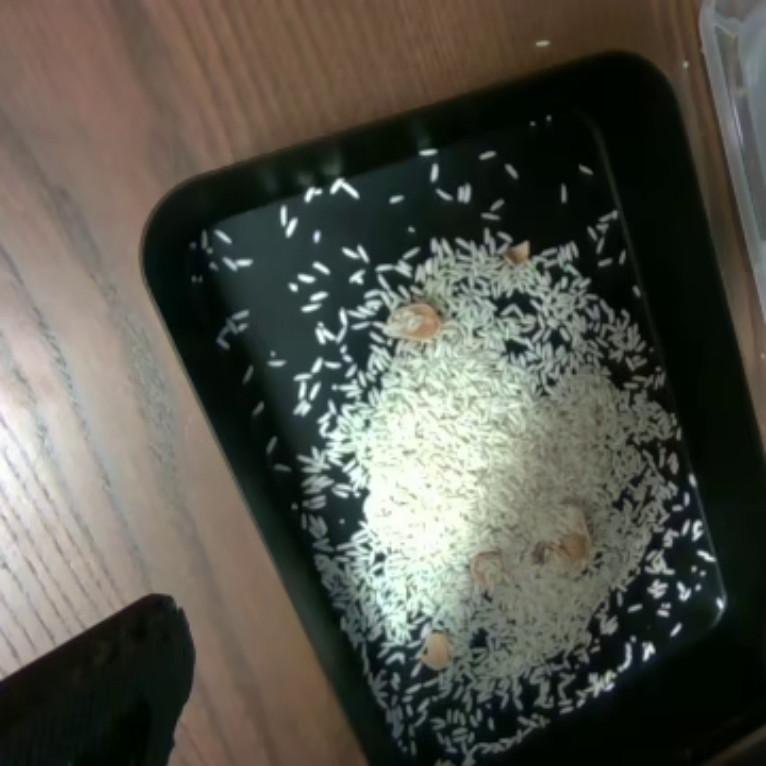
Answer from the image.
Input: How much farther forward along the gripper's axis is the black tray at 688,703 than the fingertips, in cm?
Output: 15 cm
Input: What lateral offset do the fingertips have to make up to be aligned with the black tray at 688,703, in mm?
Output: right 101 mm
